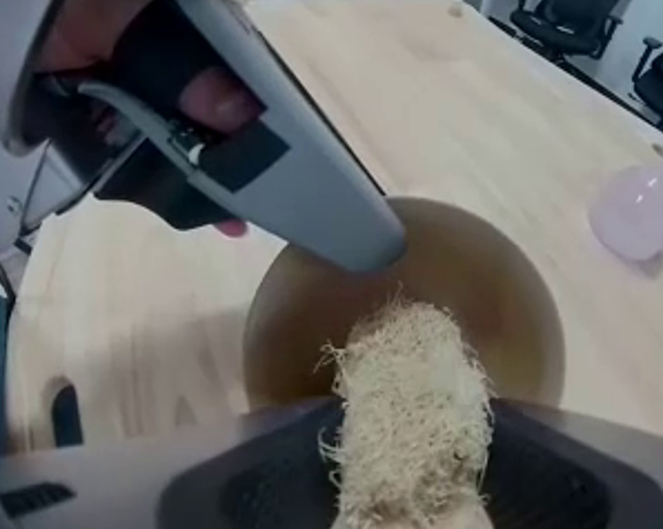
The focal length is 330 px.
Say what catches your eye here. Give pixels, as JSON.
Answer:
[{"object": "scrubber", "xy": [412, 398]}]

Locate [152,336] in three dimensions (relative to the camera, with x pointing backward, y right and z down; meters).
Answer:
(-0.211, -0.115, 0.046)

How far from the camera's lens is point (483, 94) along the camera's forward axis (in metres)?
0.356

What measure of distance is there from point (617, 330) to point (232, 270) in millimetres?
278

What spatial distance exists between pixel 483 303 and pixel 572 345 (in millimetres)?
125

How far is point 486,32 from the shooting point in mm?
486

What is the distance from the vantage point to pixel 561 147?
297 millimetres

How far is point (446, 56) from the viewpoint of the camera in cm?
41.7

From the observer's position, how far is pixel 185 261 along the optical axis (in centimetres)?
24.1

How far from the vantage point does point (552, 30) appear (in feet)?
4.260

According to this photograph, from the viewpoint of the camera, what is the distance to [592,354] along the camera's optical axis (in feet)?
0.583

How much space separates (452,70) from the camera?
39.1 cm

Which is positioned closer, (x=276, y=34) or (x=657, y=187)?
(x=657, y=187)

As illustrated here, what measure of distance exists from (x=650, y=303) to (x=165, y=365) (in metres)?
0.352

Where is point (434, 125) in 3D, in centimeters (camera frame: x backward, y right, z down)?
(-31.8, 10.3, -14.5)

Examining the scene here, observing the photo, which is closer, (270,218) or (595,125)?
(270,218)

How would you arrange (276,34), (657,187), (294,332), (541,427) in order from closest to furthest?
(541,427)
(294,332)
(657,187)
(276,34)

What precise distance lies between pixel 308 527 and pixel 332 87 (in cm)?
39.3
